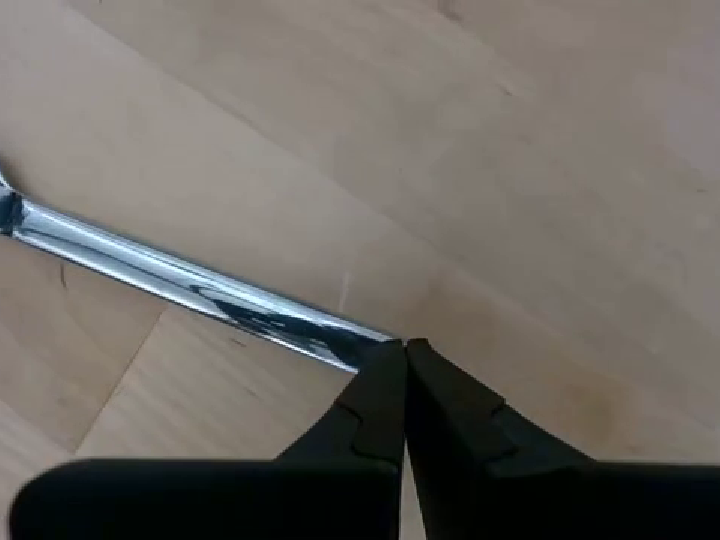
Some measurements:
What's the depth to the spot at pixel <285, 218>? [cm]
10.7

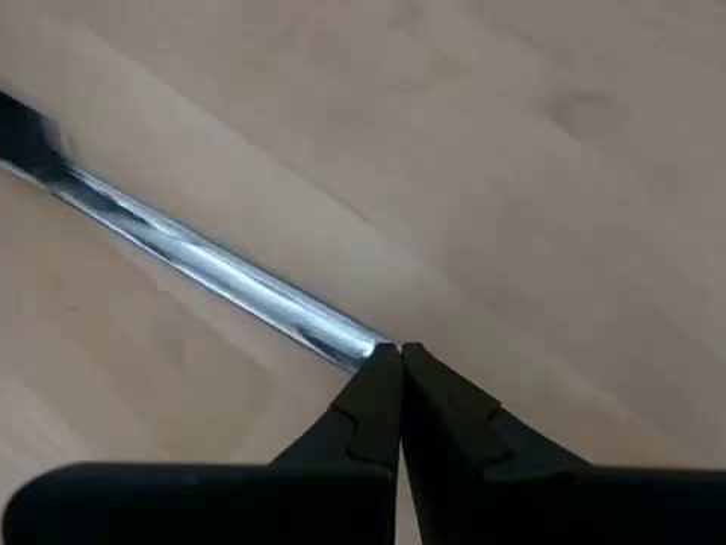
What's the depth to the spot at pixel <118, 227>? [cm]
13.0

